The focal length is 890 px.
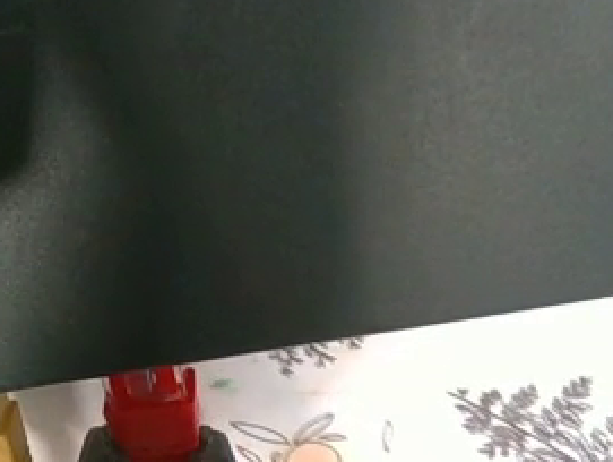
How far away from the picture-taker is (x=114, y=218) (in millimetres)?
100

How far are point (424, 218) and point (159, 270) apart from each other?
31mm

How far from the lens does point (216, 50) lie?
93mm

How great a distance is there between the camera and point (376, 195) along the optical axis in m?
0.10

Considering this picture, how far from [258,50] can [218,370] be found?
6.8cm

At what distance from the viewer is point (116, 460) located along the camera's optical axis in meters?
0.12

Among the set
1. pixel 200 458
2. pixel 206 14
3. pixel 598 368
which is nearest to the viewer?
pixel 206 14

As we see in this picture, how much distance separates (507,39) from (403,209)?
0.02 metres

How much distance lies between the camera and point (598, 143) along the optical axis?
0.339 feet

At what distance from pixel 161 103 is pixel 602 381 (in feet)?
0.30

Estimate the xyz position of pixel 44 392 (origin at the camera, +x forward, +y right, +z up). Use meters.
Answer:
(0.148, -0.045, -0.028)

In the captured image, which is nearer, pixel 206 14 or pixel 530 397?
pixel 206 14

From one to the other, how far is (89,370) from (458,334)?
0.06 meters

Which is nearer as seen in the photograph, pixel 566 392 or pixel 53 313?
pixel 53 313

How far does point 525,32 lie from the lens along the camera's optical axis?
0.10m

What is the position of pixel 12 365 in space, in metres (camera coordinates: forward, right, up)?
(0.108, -0.037, -0.017)

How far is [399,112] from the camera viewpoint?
0.324 ft

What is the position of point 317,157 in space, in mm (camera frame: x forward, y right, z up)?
(100, 1, 8)

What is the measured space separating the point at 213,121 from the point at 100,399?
0.232 ft

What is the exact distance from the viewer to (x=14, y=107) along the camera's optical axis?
0.09 meters

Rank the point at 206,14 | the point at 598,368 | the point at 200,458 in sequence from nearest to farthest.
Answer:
1. the point at 206,14
2. the point at 200,458
3. the point at 598,368

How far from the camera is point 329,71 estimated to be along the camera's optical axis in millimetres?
96

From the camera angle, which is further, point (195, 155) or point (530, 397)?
point (530, 397)
